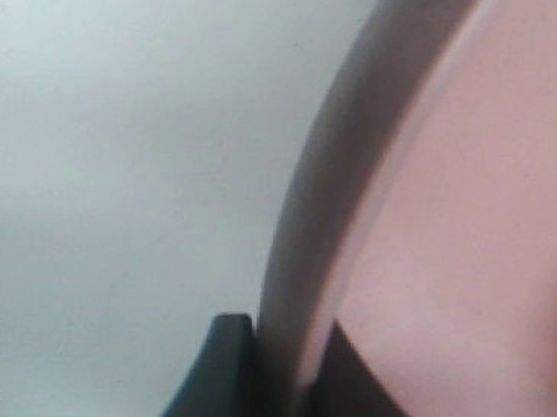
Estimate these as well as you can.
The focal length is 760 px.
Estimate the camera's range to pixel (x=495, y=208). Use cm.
12.8 cm, roughly.
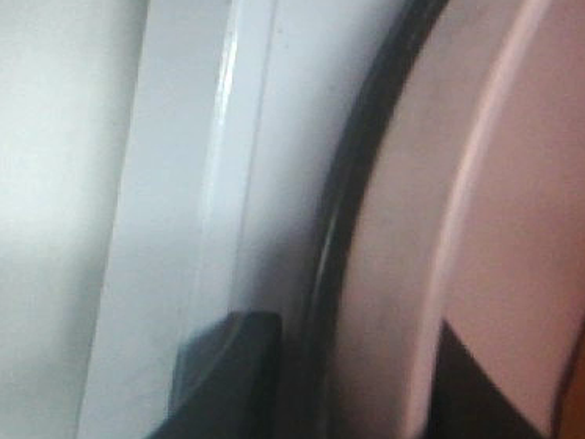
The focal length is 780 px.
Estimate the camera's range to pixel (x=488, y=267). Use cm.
14.6 cm, roughly.
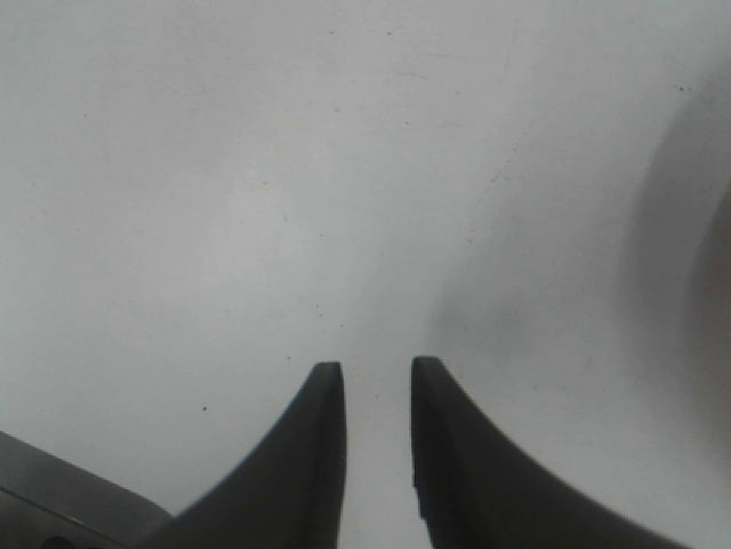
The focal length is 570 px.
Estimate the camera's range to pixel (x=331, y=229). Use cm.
19.2 cm, roughly.
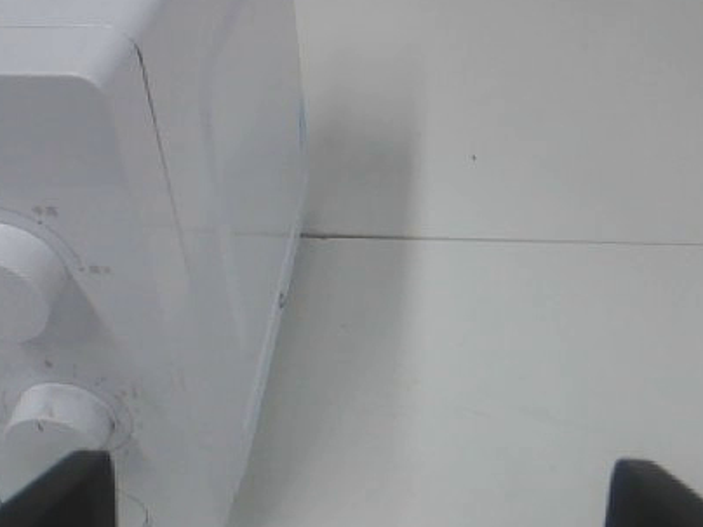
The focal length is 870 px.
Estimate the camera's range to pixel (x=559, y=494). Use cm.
42.0 cm, roughly.
